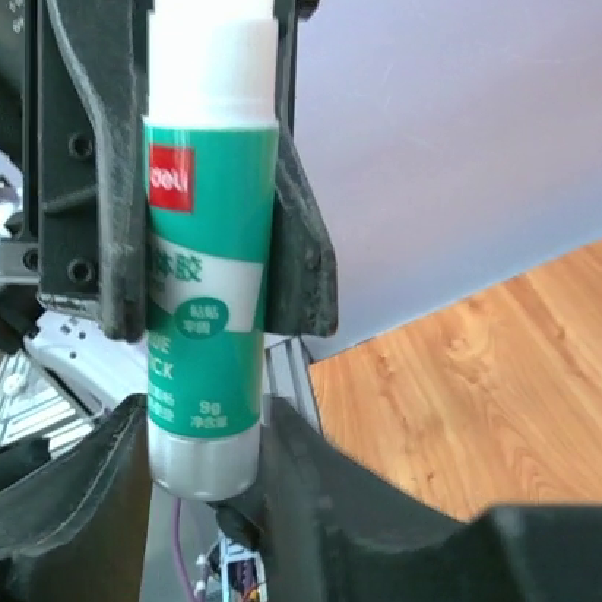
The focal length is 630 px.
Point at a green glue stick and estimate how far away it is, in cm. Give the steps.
Position in the image: (211, 120)
Edges: (151, 243), (269, 243)
Size in pixels = 269 - 151 = 118 px
True size ~ 1.7 cm
Depth = focal length * true size / size in pixels = 630 * 1.7 / 118 = 9.1 cm
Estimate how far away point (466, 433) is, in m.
0.593
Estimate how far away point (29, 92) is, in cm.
16.9
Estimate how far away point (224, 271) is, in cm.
9.1
